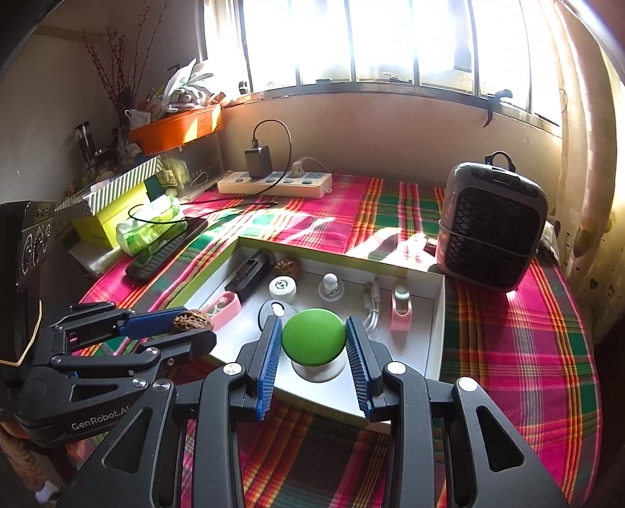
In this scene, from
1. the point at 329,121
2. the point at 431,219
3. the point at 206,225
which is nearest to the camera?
the point at 431,219

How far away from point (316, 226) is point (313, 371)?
0.828 feet

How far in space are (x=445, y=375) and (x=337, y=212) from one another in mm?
294

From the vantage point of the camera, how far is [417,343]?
19.0cm

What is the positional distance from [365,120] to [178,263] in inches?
18.57

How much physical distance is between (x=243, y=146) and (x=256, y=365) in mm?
665

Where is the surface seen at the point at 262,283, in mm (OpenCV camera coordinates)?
(-57, 33, 268)

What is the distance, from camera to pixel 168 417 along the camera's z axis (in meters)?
0.050

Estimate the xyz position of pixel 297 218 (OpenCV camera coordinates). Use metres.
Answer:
(-0.023, -0.056, 0.379)

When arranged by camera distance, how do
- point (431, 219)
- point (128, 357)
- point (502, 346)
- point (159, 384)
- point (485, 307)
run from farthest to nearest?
point (431, 219) > point (485, 307) > point (502, 346) > point (128, 357) > point (159, 384)

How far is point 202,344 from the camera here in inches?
5.26

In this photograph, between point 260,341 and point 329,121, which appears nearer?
point 260,341

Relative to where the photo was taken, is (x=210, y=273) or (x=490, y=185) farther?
(x=210, y=273)

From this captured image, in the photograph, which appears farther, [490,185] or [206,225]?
[206,225]

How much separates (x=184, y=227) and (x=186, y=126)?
256mm

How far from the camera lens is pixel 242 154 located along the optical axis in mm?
634

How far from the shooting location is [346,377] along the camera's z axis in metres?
0.175

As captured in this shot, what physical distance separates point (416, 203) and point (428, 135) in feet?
0.588

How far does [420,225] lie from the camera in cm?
34.6

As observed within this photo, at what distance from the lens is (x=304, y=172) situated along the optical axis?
50.1 centimetres

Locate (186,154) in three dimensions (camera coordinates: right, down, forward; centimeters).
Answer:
(-32.2, -25.8, 51.9)

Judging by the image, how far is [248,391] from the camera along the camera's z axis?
7.1cm

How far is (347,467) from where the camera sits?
11.6 centimetres
